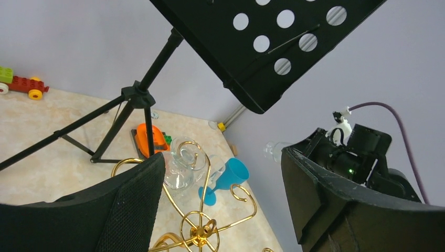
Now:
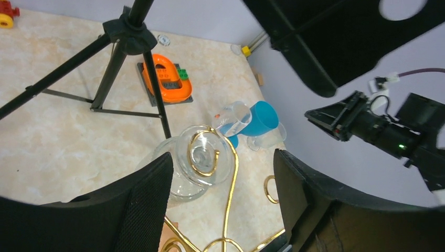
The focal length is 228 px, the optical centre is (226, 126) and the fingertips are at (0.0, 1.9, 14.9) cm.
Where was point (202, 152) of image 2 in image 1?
[186, 153]
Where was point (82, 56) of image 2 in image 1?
[94, 114]
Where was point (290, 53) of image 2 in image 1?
[234, 90]
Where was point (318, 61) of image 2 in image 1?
[251, 96]
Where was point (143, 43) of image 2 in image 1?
[146, 102]
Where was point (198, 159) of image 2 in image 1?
[184, 156]
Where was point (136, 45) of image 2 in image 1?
[142, 102]
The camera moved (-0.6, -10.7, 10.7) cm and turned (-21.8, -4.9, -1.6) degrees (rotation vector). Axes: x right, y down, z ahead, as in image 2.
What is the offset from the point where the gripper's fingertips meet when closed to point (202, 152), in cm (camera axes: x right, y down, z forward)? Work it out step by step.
Match in image 1: (186, 153)
Lens distortion: small
With the camera's turn undone = (186, 153) rotated by (21.8, 4.9, 1.6) degrees = (206, 64)
Disparity in y = 64 - 152 = -88 px
Pixels from centre = 64 - 126 = -62 px
Depth = (focal length * move down - pixels from centre * move ahead) / disparity = (228 * (-10.7) - (-62) * 10.7) / (-88) = (-2439.6 - (-663.4)) / (-88) = -1776.2 / (-88) = 20.2 cm
Right of the camera = (x - centre x) * depth / focal length = (202 - 226) * 20.2 / 228 = -2.1 cm
Down from the camera = (y - centre y) * depth / focal length = (152 - 126) * 20.2 / 228 = 2.3 cm
From the fingertips = (right, down, depth) - fingertips = (-2.1, 2.3, 20.2) - (0.0, 1.9, 14.9) = (-2.1, 0.4, 5.3) cm
Between the fingers? no
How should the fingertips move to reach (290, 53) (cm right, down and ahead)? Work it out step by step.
Match in image 1: (234, 90)
Lens distortion: small
With the camera's turn undone = (234, 90) rotated by (21.8, 4.9, 1.6) degrees = (259, -10)
Disparity in y = -10 - 53 = -63 px
Pixels from centre = -10 - 126 = -136 px
Depth = (focal length * move down - pixels from centre * move ahead) / disparity = (228 * (-10.7) - (-136) * 10.7) / (-63) = (-2439.6 - (-1455.2)) / (-63) = -984.4 / (-63) = 15.6 cm
Right of the camera = (x - centre x) * depth / focal length = (290 - 226) * 15.6 / 228 = 4.4 cm
Down from the camera = (y - centre y) * depth / focal length = (53 - 126) * 15.6 / 228 = -5.0 cm
From the fingertips = (right, down, depth) - fingertips = (4.4, -5.0, 15.6) - (0.0, 1.9, 14.9) = (4.4, -6.9, 0.7) cm
Between the fingers? no
